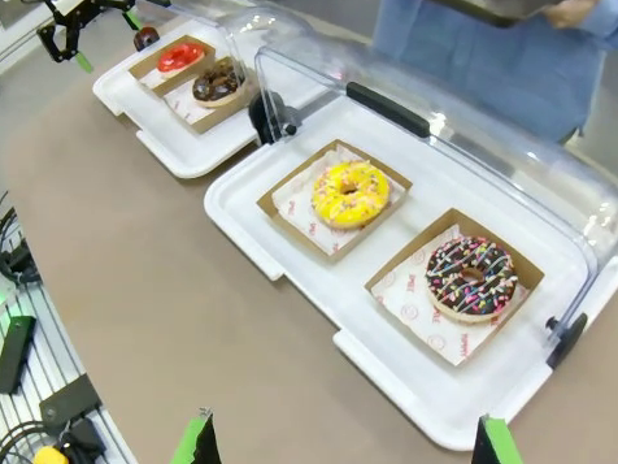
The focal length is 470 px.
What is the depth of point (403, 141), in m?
0.61
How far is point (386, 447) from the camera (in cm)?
42.9
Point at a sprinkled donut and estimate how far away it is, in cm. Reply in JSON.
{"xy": [470, 276], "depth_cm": 45.7}
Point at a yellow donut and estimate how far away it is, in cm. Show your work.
Location: (352, 190)
Endpoints: (313, 194), (388, 194)
Size in pixels = 388 - 313 = 75 px
Physical size ≈ 9.0 cm
Depth = focal length × physical size / size in pixels = 470 × 9.0 / 75 = 56.4 cm
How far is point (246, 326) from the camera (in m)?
0.52
